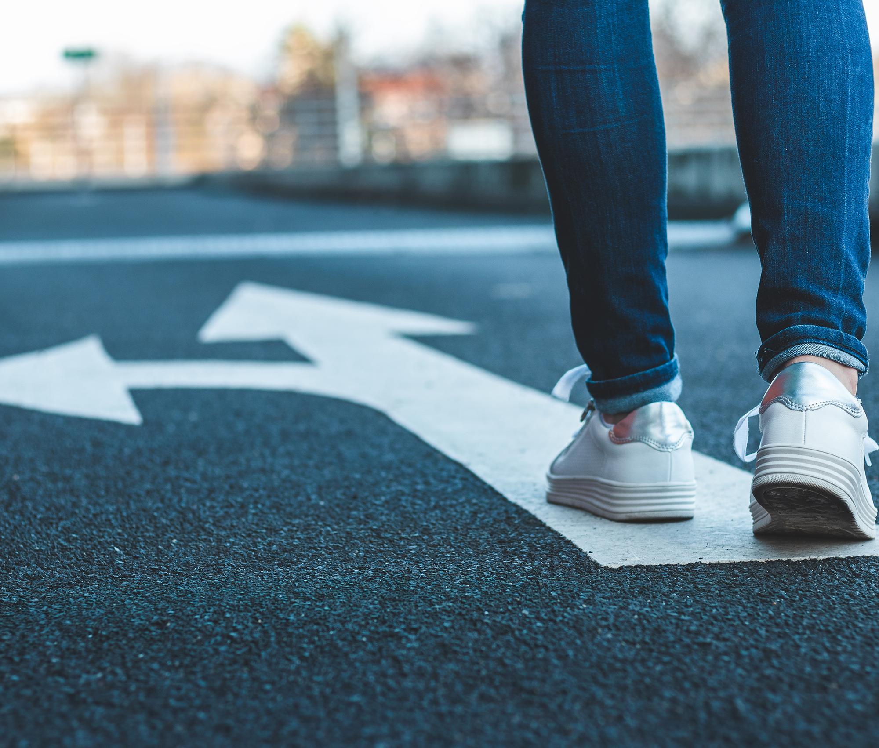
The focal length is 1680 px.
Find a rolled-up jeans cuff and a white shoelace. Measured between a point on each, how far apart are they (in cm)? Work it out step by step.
Rolled-up jeans cuff: pixel (810, 347), depth: about 133.7 cm
White shoelace: pixel (568, 387), depth: about 156.6 cm
Gap in the image plane: about 17.8 cm
Depth gap = 156.6 - 133.7 = 22.9 cm
Straight-line distance = sqrt(gap in the image plane^2 + depth gap^2) = sqrt(17.8^2 + 22.9^2) = 29.0 cm
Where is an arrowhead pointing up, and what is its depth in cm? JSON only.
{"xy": [312, 314], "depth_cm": 296.1}
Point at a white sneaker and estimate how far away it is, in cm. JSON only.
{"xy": [627, 466], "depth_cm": 145.0}
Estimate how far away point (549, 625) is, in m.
1.203
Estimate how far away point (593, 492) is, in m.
1.476
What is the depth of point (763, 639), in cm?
117.5
